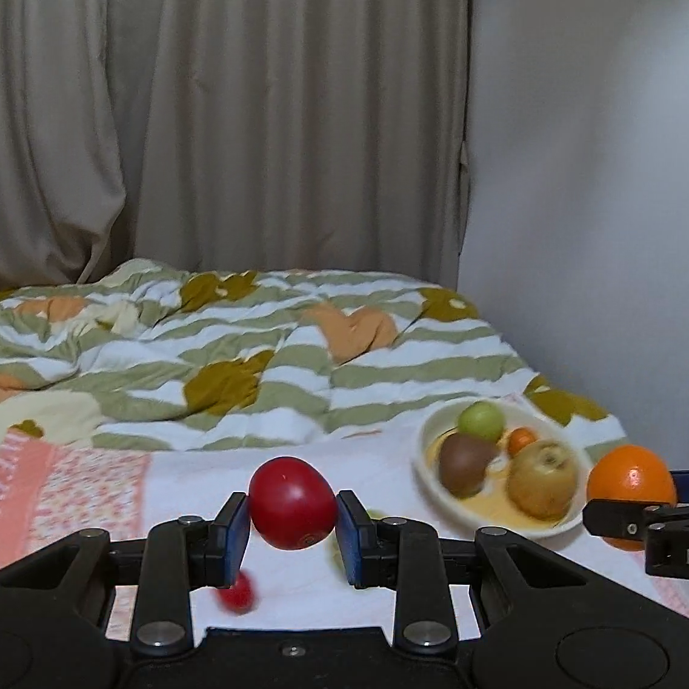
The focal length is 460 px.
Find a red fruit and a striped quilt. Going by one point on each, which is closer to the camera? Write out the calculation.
Red fruit: pixel (292, 504), depth ≈ 14.2 cm
Striped quilt: pixel (154, 357), depth ≈ 91.1 cm
Compare the depths: 14.2 < 91.1
Answer: red fruit
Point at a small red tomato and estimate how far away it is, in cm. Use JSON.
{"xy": [245, 603], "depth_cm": 30.9}
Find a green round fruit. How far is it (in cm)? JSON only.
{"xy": [483, 419], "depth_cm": 43.8}
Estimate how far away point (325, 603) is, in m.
0.324
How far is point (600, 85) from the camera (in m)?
0.673
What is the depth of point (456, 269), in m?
1.481
